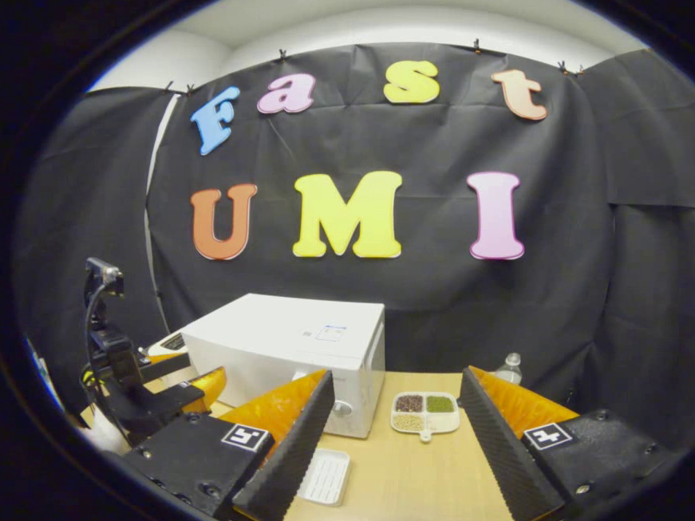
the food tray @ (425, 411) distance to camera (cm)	48.1
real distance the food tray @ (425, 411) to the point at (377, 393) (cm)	12.6
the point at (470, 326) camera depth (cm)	71.1
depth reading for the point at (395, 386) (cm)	61.1
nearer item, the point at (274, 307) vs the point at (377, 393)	point at (377, 393)
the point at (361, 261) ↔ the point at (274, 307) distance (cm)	31.3
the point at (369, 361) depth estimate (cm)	43.3
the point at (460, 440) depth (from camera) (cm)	36.5
